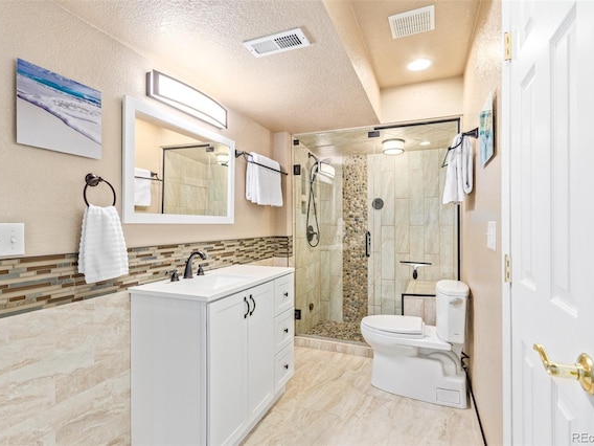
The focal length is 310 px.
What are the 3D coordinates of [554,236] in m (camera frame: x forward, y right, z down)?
(0.75, 0.63, 0.03)

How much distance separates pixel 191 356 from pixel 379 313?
2.27m

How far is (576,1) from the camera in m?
0.61

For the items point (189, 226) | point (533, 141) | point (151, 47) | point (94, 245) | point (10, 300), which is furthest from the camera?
point (189, 226)

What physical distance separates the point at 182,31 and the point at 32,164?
0.92 m

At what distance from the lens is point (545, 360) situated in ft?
2.27

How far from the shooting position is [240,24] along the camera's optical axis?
1.52 m

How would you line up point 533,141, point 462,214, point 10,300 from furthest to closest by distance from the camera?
point 462,214 → point 10,300 → point 533,141

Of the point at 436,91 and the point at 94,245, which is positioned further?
the point at 436,91

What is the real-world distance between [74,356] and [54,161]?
2.85 feet

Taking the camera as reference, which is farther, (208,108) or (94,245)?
(208,108)

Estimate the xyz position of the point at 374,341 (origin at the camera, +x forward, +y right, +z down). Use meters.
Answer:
(2.33, 0.59, 0.89)

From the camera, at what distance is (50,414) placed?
1.34 m

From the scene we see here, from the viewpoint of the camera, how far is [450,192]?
2154 mm

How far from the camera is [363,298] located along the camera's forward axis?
11.2 ft

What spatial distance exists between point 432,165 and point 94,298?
9.60 feet

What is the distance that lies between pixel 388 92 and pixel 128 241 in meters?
2.48

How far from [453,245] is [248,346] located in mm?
2076

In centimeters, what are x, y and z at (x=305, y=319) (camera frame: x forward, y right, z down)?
(338, 10, 105)

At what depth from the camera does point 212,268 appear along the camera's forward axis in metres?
2.31

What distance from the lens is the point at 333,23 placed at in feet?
4.97

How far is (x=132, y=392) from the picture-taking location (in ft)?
5.47

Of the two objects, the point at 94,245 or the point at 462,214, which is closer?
the point at 94,245
